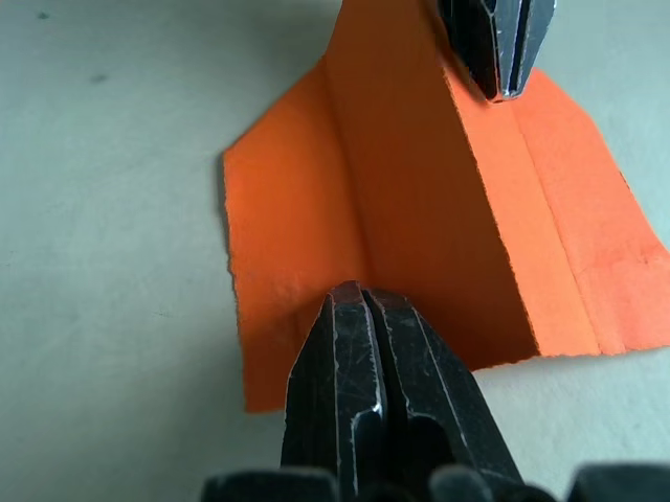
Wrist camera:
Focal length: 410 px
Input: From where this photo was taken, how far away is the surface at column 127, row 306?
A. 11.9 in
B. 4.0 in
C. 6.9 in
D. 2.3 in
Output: B
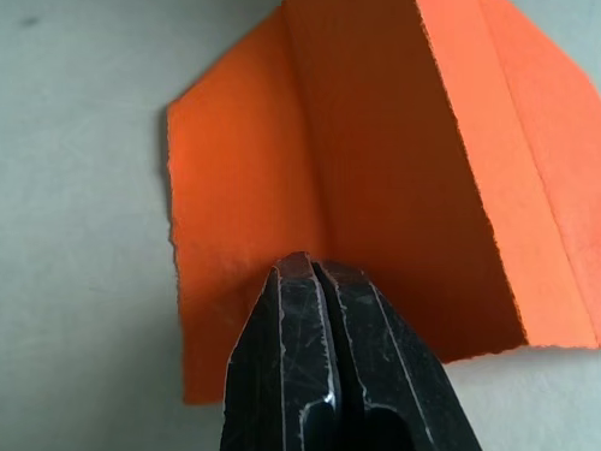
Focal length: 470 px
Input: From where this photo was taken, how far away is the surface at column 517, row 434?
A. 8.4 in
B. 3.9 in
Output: B
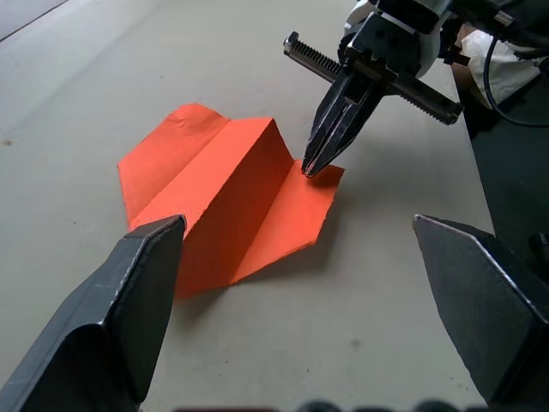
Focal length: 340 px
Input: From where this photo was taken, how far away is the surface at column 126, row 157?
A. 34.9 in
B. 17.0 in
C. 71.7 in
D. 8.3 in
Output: D
